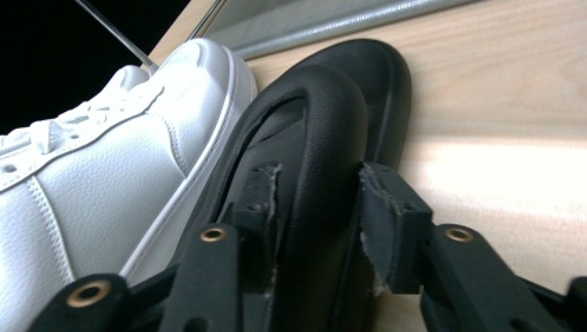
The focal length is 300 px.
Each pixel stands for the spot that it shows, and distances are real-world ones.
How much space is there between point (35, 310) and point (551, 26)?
0.268m

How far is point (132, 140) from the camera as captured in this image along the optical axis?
17.2cm

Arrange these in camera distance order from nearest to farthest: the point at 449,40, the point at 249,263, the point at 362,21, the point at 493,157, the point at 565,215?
1. the point at 249,263
2. the point at 565,215
3. the point at 493,157
4. the point at 449,40
5. the point at 362,21

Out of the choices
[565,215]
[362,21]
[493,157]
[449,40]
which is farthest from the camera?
[362,21]

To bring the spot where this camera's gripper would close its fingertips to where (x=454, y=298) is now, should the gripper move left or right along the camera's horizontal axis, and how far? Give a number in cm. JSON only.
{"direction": "right", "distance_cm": 2.1}

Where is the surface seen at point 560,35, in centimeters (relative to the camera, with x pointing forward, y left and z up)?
(13.6, -12.2, 6.0)

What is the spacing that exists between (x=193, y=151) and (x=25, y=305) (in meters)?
0.106

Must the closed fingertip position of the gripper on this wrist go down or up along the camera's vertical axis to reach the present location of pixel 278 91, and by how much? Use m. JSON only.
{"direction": "up", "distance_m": 0.038}

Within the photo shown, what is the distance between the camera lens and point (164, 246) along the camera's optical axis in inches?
6.99

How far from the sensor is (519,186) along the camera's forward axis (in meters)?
0.113

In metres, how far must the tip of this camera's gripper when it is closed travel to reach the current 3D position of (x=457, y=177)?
0.063

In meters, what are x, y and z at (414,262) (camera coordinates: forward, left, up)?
(0.071, -0.029, -0.023)

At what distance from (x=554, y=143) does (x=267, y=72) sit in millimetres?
208

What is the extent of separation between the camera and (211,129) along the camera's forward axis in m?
0.199

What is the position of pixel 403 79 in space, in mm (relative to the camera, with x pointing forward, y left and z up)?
(151, -55, 43)

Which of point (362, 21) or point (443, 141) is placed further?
point (362, 21)

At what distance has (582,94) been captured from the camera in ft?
0.388

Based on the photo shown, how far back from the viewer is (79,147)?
0.156m

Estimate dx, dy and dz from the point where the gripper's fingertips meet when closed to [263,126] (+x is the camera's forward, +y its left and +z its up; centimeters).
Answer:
(2.1, 2.2, 2.4)

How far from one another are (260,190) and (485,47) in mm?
148

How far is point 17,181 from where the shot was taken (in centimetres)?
13.6

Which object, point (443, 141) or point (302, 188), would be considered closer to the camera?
point (302, 188)

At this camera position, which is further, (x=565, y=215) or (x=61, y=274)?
(x=61, y=274)

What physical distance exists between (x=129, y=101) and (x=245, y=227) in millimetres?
162

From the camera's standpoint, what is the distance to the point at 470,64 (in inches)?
6.09

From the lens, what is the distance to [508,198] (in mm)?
113

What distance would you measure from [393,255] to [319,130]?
40 mm
